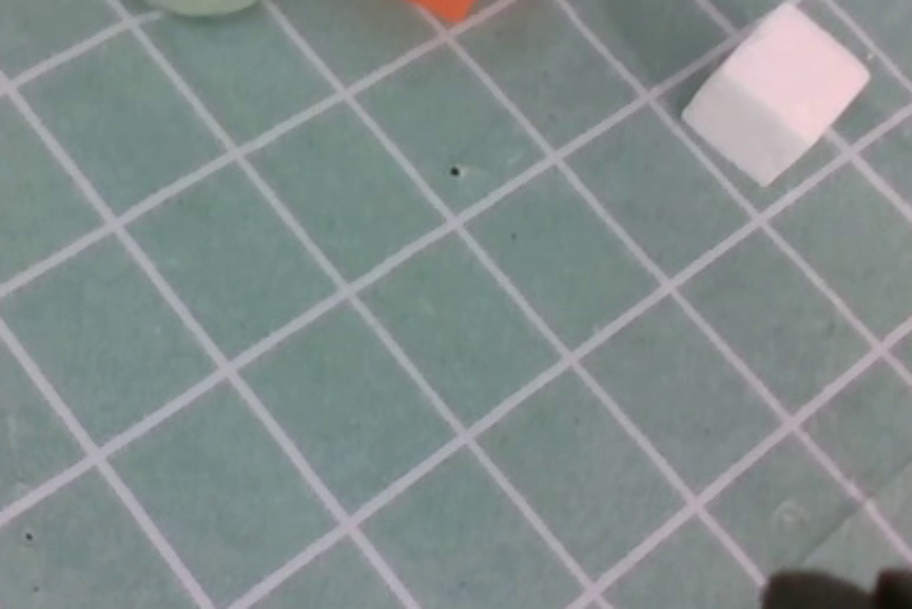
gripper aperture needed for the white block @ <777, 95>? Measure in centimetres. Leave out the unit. 4.3
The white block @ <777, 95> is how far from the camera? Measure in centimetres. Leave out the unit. 40.8
